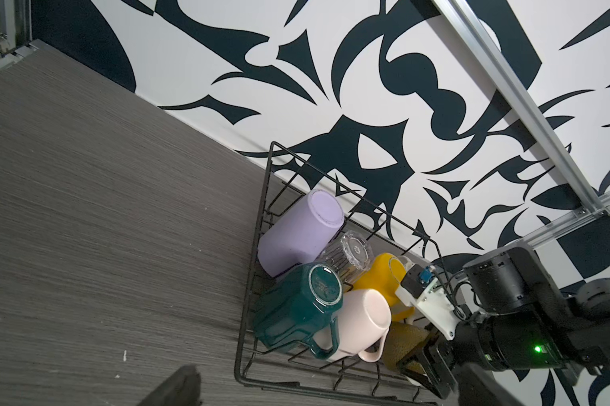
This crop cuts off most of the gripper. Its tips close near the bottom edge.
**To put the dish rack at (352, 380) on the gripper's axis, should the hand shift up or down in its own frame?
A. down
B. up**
A

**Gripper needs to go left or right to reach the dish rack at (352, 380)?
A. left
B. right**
B

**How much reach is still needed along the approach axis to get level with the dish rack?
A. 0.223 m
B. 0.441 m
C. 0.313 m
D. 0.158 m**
A

